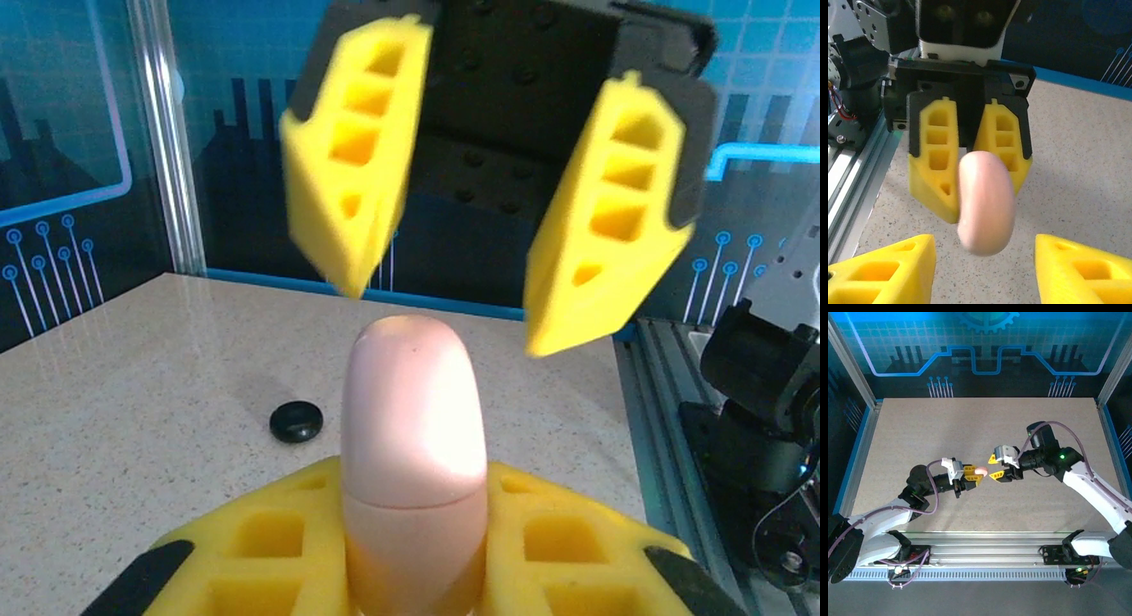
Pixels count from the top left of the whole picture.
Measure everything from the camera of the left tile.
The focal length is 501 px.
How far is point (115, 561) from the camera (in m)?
0.338
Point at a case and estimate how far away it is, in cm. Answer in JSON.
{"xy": [413, 436], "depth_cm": 6.1}
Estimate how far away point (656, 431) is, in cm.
49.1
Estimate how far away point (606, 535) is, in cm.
6.3
